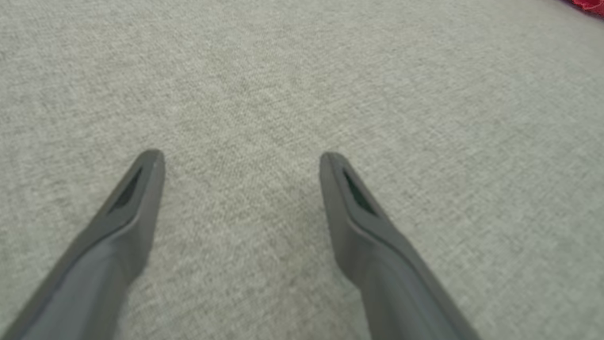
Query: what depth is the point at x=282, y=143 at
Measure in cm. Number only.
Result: 12.1
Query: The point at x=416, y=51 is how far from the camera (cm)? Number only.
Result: 19.9
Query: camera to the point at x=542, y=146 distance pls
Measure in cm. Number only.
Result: 16.4
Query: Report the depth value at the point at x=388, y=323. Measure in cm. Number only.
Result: 7.5
